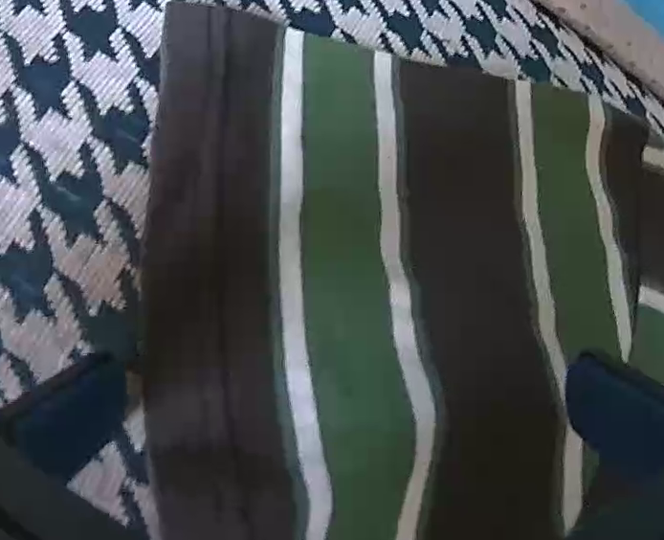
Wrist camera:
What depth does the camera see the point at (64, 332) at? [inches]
6.0
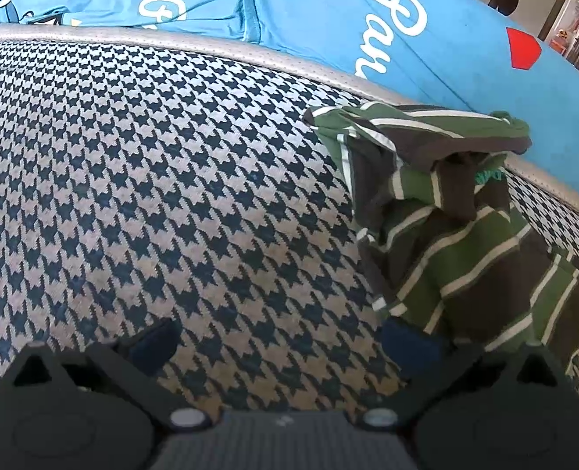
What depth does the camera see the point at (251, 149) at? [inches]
10.5
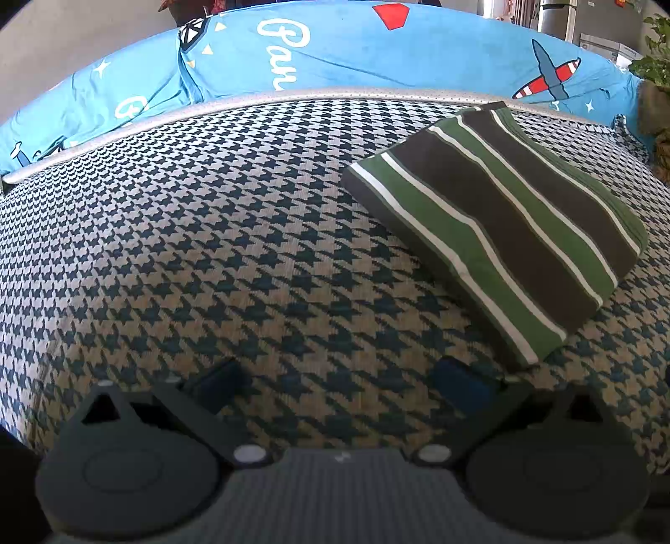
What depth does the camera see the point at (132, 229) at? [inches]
9.3
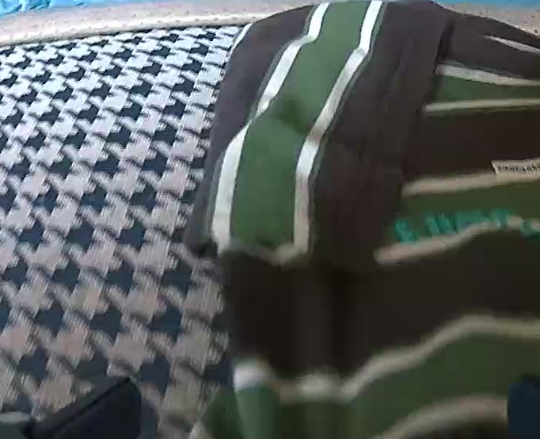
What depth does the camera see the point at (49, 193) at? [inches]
10.8
